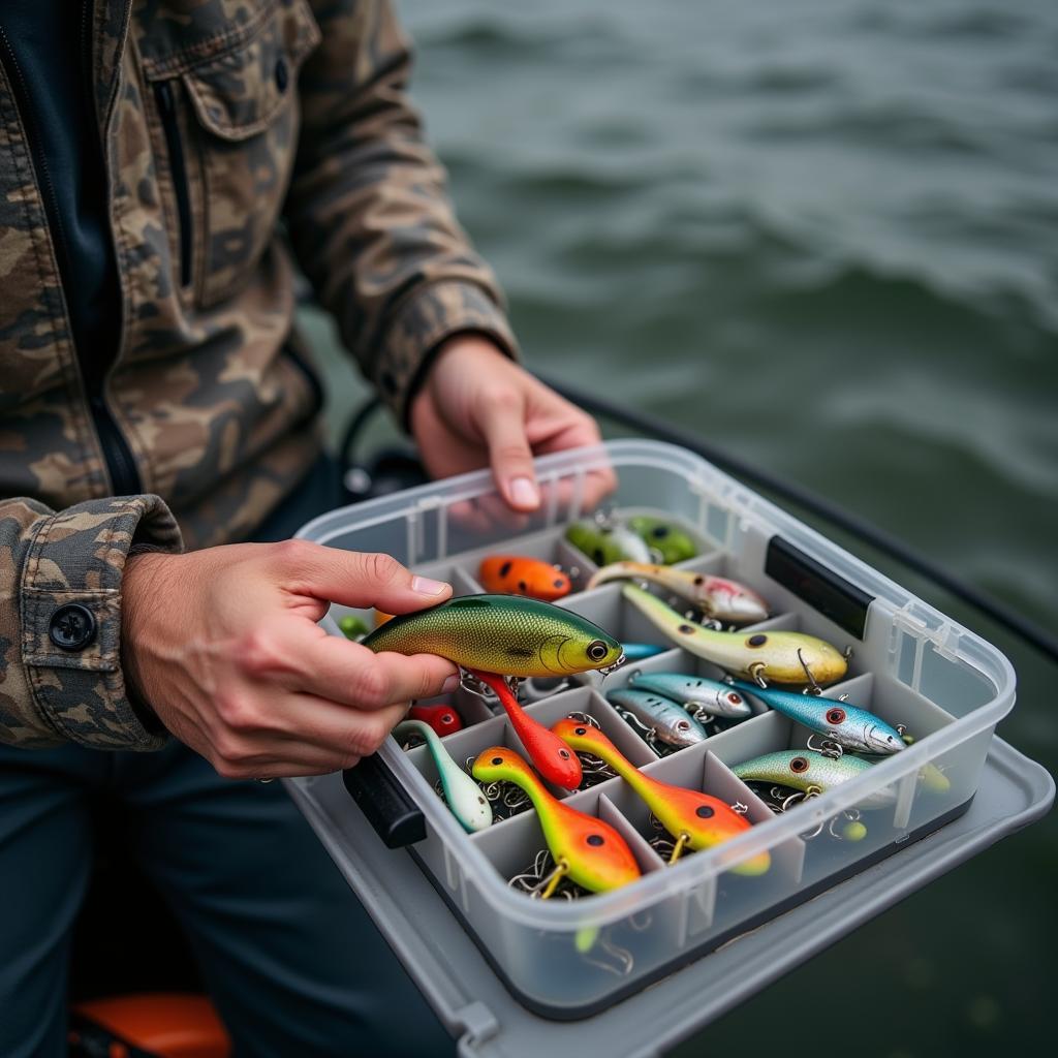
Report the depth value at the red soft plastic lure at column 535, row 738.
roughly 75.1cm
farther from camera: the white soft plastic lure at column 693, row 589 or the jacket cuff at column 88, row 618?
the white soft plastic lure
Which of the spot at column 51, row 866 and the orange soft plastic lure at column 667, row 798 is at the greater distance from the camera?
the spot at column 51, row 866
